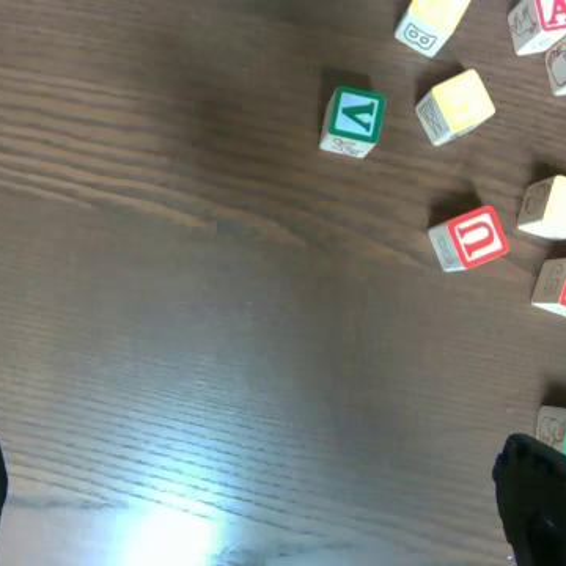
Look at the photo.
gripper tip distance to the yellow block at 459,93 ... 11.1 inches.
